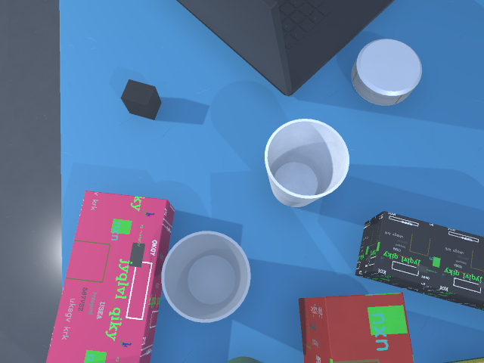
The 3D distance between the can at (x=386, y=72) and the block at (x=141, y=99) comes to 12.3 inches.
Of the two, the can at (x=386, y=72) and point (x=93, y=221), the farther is the can at (x=386, y=72).
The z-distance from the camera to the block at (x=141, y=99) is 19.7 inches.
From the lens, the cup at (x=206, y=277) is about 18.7 inches away.
